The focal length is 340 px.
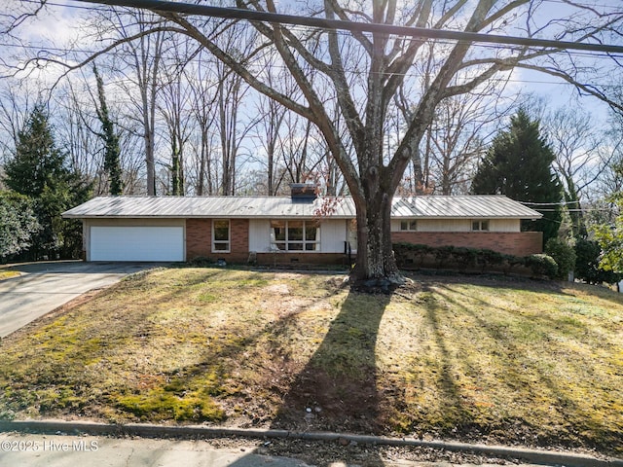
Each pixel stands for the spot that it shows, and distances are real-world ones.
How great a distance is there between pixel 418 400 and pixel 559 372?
2.22 meters

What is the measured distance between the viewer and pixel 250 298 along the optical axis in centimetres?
759

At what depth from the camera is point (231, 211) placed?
54.5 feet

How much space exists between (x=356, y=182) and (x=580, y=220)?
27.6 meters

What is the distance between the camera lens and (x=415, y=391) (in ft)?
13.3

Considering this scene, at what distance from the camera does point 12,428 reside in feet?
10.9

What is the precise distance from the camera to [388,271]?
8938mm

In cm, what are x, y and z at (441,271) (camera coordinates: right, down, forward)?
(525, 155, 1384)

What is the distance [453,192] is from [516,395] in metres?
27.3

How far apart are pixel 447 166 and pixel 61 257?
85.1 ft

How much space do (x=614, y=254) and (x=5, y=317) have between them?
10.6 m

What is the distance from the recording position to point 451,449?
325 cm

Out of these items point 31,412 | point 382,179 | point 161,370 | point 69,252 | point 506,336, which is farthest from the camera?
point 69,252

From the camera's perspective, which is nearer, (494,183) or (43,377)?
(43,377)

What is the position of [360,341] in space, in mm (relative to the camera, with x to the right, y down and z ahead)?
(763, 1684, 5320)

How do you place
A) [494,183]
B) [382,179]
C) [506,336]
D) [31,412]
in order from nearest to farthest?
[31,412] → [506,336] → [382,179] → [494,183]

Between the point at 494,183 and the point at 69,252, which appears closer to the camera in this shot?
the point at 69,252

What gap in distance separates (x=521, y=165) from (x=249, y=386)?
79.5ft

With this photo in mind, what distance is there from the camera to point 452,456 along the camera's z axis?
316cm

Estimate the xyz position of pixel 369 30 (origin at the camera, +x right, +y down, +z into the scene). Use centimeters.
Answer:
(61, -215, 363)

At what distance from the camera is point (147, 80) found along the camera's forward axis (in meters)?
20.1

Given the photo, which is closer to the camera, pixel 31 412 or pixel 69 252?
pixel 31 412

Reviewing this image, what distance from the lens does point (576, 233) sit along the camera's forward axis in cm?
2625
